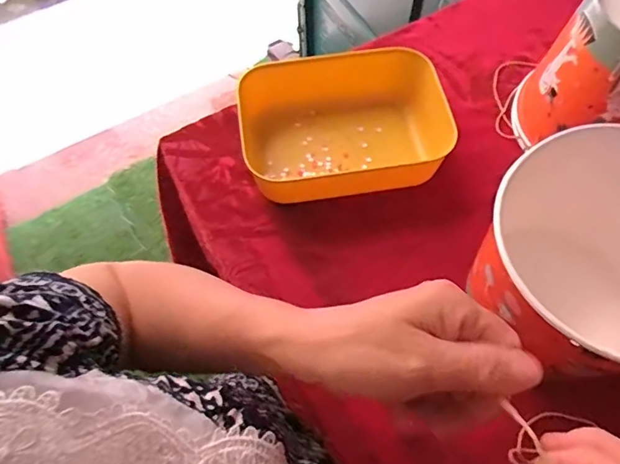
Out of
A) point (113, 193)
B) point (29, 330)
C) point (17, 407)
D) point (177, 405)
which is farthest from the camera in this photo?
point (113, 193)

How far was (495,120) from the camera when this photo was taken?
496mm

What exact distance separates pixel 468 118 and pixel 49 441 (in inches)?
17.93

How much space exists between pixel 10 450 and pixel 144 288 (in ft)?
0.580

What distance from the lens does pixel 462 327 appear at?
0.233 metres

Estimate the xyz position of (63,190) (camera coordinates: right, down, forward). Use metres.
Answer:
(-0.823, -0.140, 1.564)

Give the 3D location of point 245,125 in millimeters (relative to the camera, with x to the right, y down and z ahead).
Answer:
(-65, -108, 472)

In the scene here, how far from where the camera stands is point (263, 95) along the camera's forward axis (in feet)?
1.539

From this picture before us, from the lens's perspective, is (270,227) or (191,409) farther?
(270,227)

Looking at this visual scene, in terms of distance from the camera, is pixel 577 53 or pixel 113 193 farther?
pixel 113 193

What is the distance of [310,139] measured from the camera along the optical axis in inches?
19.06

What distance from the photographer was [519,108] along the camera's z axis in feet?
1.604

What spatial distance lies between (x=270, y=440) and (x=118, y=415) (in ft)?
0.324

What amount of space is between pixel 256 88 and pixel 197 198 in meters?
0.122

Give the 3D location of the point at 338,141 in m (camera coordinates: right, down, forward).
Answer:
(0.030, -0.094, 0.483)

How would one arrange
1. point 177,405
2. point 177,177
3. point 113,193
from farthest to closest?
point 113,193, point 177,177, point 177,405

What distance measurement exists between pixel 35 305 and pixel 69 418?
0.092 metres

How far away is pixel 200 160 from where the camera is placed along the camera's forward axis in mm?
476

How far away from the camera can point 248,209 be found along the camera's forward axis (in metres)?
0.446

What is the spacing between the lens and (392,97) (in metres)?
0.489

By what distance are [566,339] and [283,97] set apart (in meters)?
0.337

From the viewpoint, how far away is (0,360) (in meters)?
0.209
